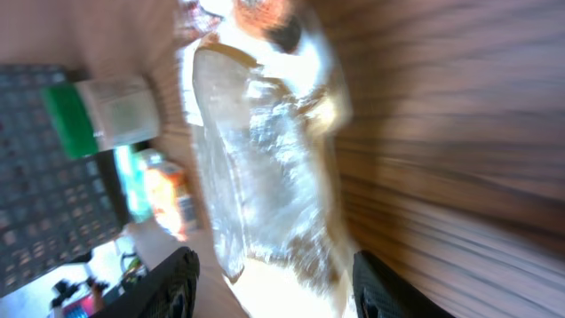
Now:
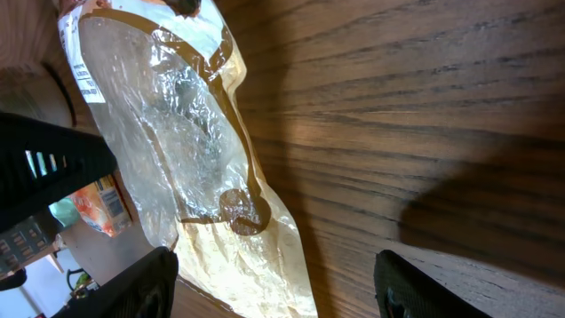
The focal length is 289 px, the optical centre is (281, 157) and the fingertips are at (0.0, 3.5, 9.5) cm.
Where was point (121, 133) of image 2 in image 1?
[211, 157]
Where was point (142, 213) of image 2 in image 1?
[217, 233]
